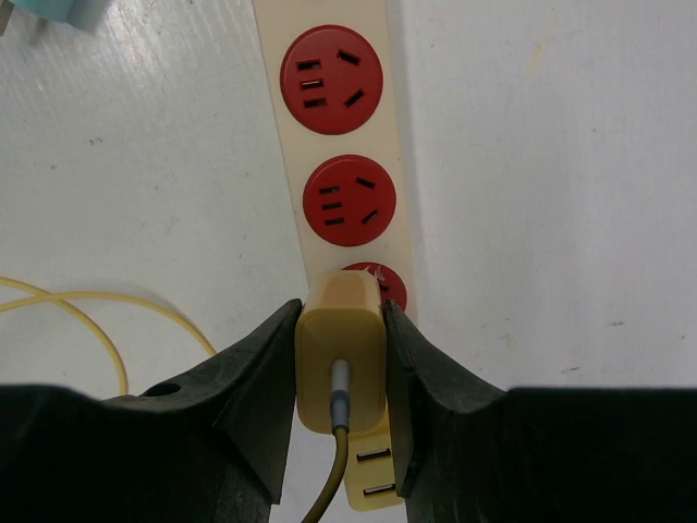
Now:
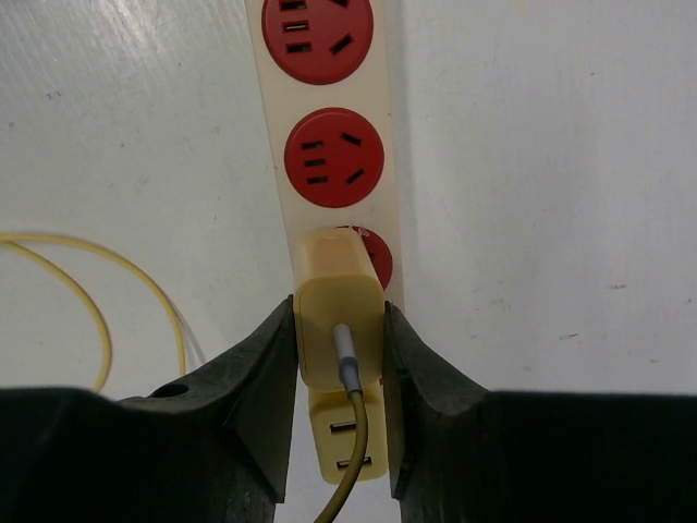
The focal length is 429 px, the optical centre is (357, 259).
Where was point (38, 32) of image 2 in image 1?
[88, 86]
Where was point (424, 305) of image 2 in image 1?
[431, 338]
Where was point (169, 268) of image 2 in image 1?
[191, 299]
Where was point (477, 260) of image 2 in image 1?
[482, 296]
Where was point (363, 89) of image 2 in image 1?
[375, 137]
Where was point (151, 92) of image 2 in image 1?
[184, 138]
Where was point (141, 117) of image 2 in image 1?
[173, 160]
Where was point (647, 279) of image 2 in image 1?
[645, 315]
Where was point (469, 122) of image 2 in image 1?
[474, 168]
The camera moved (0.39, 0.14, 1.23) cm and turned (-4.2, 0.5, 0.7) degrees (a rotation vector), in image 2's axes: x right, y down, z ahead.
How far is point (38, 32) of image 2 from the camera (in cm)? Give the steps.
Same point in image 1: (88, 86)
Lens distortion: small
Corrected for the turn = (88, 86) rotated by (4.2, -0.5, -0.7) degrees = (71, 51)
Shift in x = 71 - 38 = 33 px
Pixels from centre = 71 - 357 = -286 px
Depth = (focal length * move right - pixels from centre * move ahead) / shift = (429 * 0.39 - (-286) * 1.23) / 33 = (167.31 - (-351.78)) / 33 = 519.09 / 33 = 15.7 cm
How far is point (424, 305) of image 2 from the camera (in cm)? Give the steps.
Same point in image 1: (431, 338)
Lens distortion: small
Corrected for the turn = (431, 338) rotated by (4.2, -0.5, -0.7) degrees = (427, 305)
Shift in x = 427 - 424 = 3 px, too small to triangulate
Depth ~ 21.8 cm
